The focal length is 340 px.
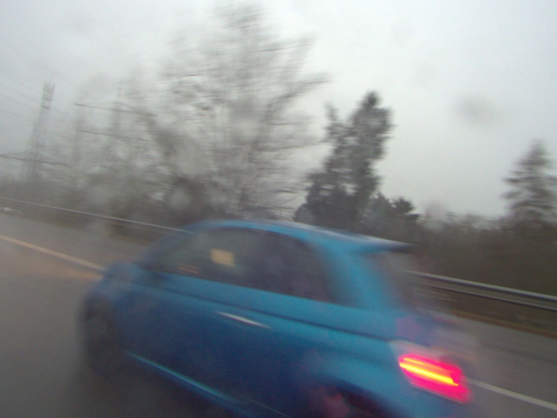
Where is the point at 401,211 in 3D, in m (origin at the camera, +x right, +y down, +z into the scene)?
(26.12, 0.65, 73.75)

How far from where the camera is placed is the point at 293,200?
1005 inches

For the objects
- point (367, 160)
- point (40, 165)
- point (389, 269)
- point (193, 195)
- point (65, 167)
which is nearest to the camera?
point (389, 269)

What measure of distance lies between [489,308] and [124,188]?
2061 centimetres

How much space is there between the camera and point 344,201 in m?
38.6

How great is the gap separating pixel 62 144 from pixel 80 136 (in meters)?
1.54

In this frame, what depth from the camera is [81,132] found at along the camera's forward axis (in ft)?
85.9

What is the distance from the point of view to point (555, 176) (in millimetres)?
35804

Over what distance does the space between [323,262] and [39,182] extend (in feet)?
93.3

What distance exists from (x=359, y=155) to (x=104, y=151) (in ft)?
83.3

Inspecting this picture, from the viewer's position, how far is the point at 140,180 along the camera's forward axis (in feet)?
75.8

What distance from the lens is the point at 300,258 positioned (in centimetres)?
219

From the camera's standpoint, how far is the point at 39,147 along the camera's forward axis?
84.4 ft

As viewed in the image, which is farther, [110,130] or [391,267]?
[110,130]

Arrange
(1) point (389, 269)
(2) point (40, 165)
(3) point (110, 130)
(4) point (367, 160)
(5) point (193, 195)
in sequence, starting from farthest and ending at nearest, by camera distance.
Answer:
(4) point (367, 160) → (2) point (40, 165) → (3) point (110, 130) → (5) point (193, 195) → (1) point (389, 269)

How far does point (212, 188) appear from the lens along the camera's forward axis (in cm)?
2077

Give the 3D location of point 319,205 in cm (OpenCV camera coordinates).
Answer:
(472, -38, 3945)

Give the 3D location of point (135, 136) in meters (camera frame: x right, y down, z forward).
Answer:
(-11.13, -5.43, 26.64)

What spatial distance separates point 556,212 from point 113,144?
24.8m

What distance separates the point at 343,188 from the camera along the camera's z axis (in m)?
43.6

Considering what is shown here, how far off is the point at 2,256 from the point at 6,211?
1557 cm

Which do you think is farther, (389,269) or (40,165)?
(40,165)

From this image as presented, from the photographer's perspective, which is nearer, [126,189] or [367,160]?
[126,189]
